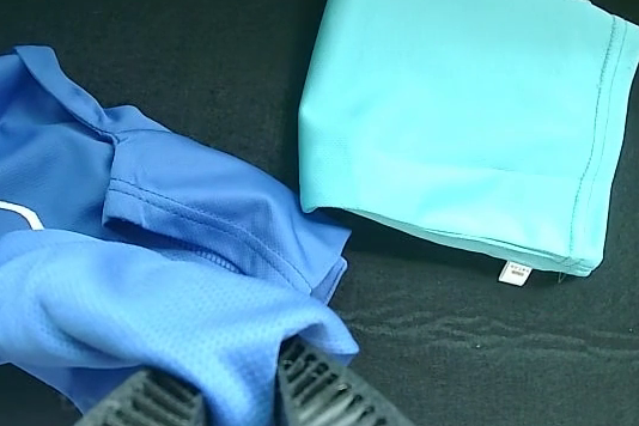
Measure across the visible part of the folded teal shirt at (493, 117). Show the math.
True size ≈ 17.3 cm
Endpoints: (306, 75), (621, 147)
Size in pixels = √((621 - 306)² + (147 - 75)²) = 323 px
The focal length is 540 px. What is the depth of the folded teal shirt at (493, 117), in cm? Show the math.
Depth = focal length × true size / size in pixels = 540 × 17.3 / 323 = 28.9 cm
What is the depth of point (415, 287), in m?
0.292
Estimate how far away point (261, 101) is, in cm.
29.5
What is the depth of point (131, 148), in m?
0.259
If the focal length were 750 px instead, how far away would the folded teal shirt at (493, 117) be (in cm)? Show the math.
Depth = focal length × true size / size in pixels = 750 × 17.3 / 323 = 40.2 cm
